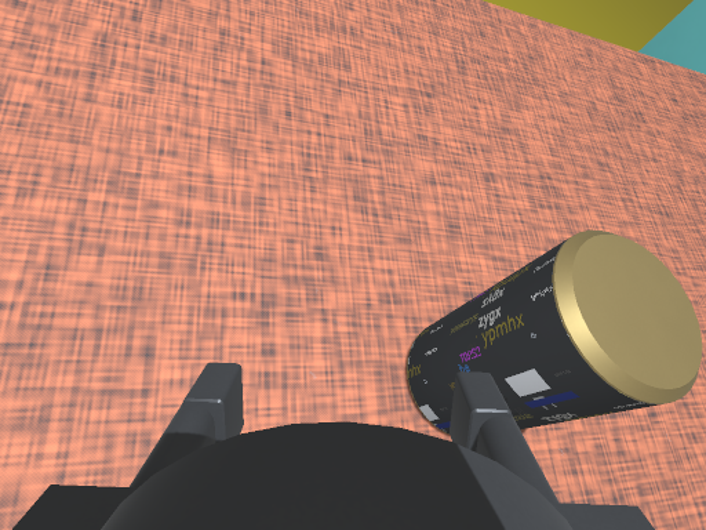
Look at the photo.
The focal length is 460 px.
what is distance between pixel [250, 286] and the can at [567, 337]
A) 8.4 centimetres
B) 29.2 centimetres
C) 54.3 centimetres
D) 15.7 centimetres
D
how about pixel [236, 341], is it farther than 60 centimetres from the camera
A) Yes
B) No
B
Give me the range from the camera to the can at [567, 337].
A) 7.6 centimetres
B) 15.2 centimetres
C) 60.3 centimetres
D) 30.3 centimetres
B
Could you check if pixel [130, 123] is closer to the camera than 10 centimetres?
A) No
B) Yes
A
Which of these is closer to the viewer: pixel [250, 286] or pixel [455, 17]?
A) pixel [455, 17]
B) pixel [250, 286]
B
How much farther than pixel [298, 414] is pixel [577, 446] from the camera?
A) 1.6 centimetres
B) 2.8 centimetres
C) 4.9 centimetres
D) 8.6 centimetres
C
